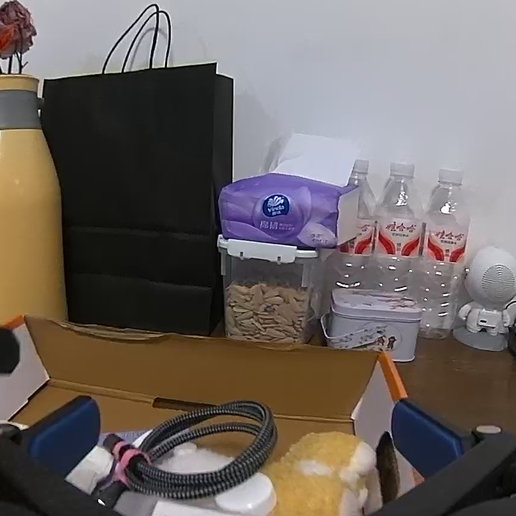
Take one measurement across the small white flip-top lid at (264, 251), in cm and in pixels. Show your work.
True size ~ 10.7 cm
Edge pixels: (217, 245), (313, 258)
Size in the image = sqrt((313 - 217)**2 + (258 - 245)**2) = 97 px
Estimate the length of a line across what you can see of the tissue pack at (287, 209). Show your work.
True size ~ 7.6 cm
Edge pixels: (284, 244), (292, 175)
Size in the image = sqrt((292 - 284)**2 + (244 - 175)**2) = 69 px
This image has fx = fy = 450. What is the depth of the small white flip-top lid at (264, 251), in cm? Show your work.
Depth = focal length * true size / size in the image = 450 * 10.7 / 97 = 49.6 cm
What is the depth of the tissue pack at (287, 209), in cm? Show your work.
Depth = focal length * true size / size in the image = 450 * 7.6 / 69 = 49.6 cm
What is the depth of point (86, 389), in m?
0.395
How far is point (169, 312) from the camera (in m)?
0.548
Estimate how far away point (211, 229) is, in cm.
51.6
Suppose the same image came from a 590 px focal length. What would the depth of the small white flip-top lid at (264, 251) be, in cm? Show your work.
Depth = focal length * true size / size in the image = 590 * 10.7 / 97 = 65.1 cm
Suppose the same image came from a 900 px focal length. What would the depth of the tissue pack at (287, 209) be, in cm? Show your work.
Depth = focal length * true size / size in the image = 900 * 7.6 / 69 = 99.1 cm
